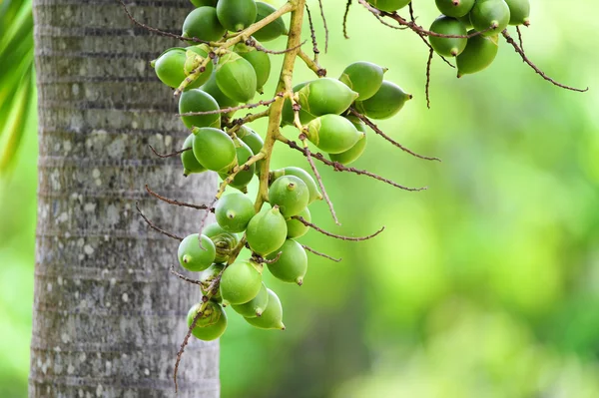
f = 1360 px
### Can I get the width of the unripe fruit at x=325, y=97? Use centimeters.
3.0 centimeters.

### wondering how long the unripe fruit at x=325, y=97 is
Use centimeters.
4.8 centimeters.

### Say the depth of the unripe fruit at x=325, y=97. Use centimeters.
111.2 centimeters.

